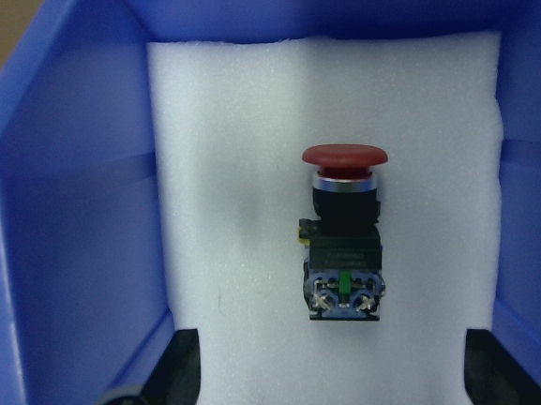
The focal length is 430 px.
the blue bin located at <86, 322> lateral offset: left: 0.089 m
